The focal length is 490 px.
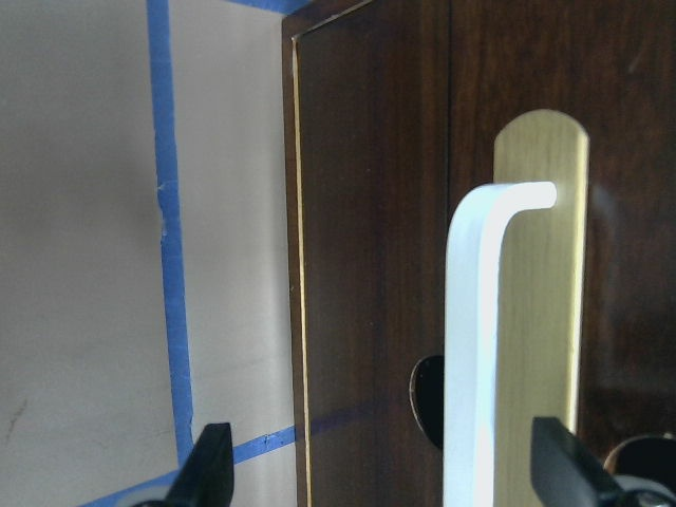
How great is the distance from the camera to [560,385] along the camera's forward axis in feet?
0.468

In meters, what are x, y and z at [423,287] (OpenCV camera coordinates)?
(0.033, 0.013, 0.194)

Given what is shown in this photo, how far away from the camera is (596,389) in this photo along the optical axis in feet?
0.455

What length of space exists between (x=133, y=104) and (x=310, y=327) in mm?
139

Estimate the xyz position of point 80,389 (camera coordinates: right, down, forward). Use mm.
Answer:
(-116, 60, 219)

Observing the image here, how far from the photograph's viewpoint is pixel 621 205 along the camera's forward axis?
0.426ft

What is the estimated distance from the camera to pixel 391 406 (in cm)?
21.7

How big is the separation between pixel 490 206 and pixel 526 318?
0.042 m

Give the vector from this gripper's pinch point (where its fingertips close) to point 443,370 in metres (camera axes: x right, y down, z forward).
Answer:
(0.027, -0.013, 0.030)

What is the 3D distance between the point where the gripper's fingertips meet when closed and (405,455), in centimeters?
6.2

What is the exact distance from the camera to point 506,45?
0.505ft

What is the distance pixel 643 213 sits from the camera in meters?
0.126

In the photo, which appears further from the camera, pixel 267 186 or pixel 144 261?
pixel 267 186

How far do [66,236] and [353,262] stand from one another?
126 millimetres

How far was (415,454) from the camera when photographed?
207mm

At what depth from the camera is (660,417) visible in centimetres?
12.7

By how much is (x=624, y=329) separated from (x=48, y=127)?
0.728 feet

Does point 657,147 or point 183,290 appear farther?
point 183,290

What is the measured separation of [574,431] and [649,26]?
0.111 m

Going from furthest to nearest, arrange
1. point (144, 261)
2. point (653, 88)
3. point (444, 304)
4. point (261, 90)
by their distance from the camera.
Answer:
1. point (261, 90)
2. point (144, 261)
3. point (444, 304)
4. point (653, 88)

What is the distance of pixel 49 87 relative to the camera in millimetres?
200

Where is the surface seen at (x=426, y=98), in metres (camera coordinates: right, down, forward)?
(0.032, -0.059, 0.184)

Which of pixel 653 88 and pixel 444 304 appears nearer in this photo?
pixel 653 88

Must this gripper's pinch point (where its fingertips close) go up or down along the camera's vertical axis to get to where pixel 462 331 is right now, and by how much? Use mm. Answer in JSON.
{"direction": "up", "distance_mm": 37}

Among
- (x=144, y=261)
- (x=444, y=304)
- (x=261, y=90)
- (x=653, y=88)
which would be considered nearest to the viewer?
(x=653, y=88)

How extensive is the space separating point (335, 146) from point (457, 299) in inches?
4.84

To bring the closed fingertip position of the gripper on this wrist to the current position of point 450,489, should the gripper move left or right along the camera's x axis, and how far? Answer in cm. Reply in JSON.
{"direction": "right", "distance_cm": 1.9}
